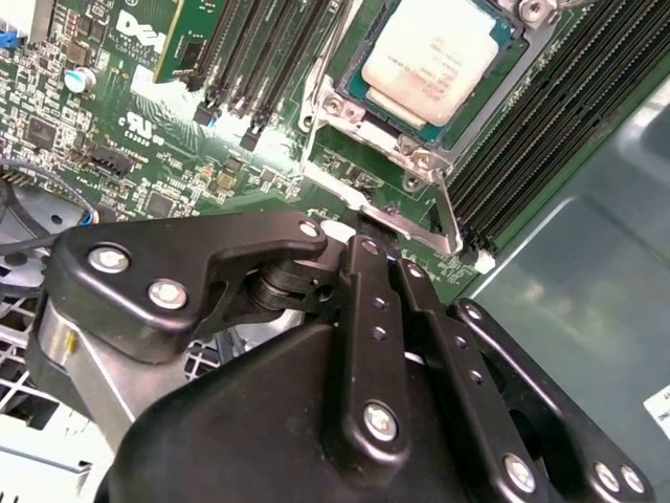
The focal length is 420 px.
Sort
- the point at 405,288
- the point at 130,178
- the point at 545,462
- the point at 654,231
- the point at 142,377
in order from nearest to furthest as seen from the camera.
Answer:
the point at 142,377, the point at 545,462, the point at 405,288, the point at 654,231, the point at 130,178

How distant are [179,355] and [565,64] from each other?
182 millimetres

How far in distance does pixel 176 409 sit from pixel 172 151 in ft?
0.522

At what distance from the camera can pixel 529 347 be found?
17.6 centimetres

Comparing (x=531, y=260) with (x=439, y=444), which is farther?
(x=531, y=260)

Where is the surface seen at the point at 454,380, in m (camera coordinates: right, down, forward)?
(0.024, 0.026, 0.081)

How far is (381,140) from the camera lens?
0.593 ft

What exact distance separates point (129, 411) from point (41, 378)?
1.22 inches

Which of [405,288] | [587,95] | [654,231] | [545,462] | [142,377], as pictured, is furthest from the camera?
[587,95]

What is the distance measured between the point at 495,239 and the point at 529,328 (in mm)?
49

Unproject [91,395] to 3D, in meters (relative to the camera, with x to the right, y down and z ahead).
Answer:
(-0.040, 0.024, 0.068)

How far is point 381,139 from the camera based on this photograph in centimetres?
18.1

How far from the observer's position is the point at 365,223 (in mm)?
149

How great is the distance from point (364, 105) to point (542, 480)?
0.483ft

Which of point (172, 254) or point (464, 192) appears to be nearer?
point (172, 254)

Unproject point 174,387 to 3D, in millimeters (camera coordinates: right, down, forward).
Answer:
(-26, 23, 69)

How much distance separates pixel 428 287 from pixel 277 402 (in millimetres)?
71

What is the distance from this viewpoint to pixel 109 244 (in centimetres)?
7.3

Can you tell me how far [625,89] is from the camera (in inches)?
6.80

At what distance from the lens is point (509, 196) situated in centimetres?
19.8

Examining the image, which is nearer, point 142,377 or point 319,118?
point 142,377

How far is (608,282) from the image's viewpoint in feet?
0.512

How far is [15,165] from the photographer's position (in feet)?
0.633
